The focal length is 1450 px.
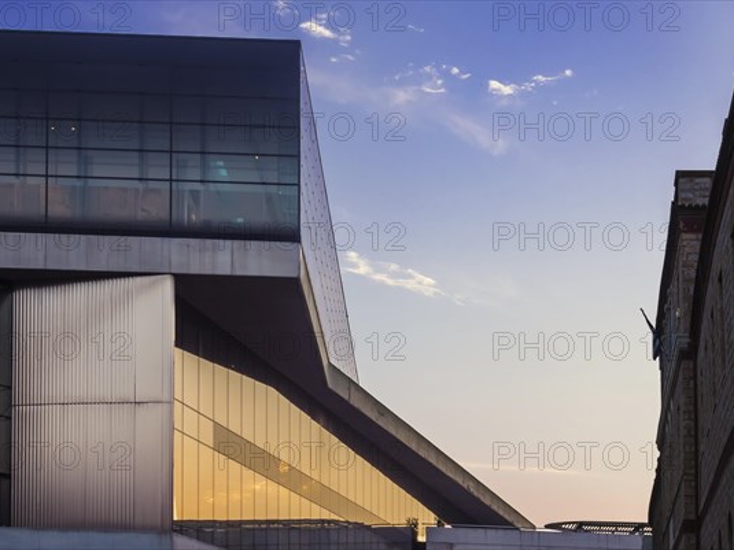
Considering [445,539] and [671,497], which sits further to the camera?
[445,539]

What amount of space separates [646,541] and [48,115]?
27.9 m

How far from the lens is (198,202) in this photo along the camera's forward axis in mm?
34711

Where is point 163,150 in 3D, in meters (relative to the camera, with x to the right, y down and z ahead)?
(-4.89, -3.01, 34.83)

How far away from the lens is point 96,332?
33939 millimetres

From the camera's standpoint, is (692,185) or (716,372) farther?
(692,185)

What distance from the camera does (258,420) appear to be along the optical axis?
43.2 m

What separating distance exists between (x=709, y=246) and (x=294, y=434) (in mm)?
24329

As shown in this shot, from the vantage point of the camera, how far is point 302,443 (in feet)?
151

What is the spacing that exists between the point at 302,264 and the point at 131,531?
25.0 feet

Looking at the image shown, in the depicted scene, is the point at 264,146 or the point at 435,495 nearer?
the point at 264,146

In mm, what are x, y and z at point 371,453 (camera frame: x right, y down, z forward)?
(145, 6318, 51316)

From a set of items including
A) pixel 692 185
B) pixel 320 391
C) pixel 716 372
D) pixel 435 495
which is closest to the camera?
pixel 716 372

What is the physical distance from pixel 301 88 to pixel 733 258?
60.8 feet

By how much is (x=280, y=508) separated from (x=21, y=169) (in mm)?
14705

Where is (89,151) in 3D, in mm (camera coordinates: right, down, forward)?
(-6594, -2938, 34405)

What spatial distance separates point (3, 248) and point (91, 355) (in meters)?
3.20

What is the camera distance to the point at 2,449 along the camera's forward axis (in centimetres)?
3370

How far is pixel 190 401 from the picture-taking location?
38830 millimetres

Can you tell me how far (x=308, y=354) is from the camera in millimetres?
42266

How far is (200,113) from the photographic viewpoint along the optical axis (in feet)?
116

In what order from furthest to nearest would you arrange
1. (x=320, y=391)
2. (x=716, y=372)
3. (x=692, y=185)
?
(x=320, y=391)
(x=692, y=185)
(x=716, y=372)

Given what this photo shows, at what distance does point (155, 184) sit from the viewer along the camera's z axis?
1365 inches
